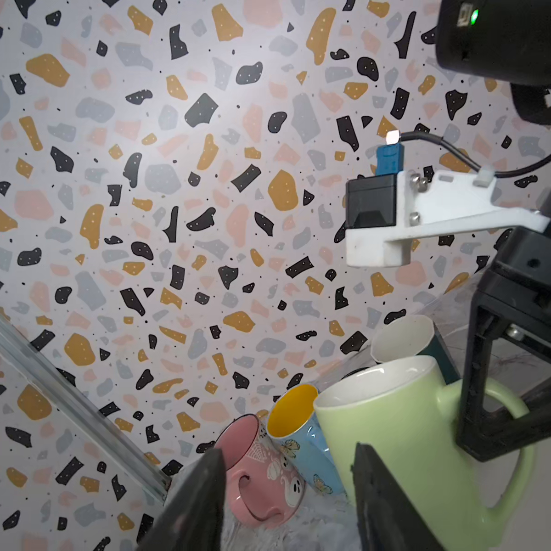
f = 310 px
Input: A list sorted from nearest to farthest from the camera puts the pink mug at pixel x=263, y=483 before the green mug at pixel x=392, y=408. Is that order wrong or correct?
Output: Wrong.
Input: Would the green mug at pixel x=392, y=408 survive a crop that discards the left half of the image?
Output: Yes.
Input: If the green mug at pixel x=392, y=408 were nudged slightly to the left from the camera's view, would the green mug at pixel x=392, y=408 and the pink mug at pixel x=263, y=483 end up further apart or closer together?
Output: Closer together.
Input: A rope from the camera is just long enough to reach the green mug at pixel x=392, y=408. Would it reach the blue mug at pixel x=312, y=450 too?
Output: No.
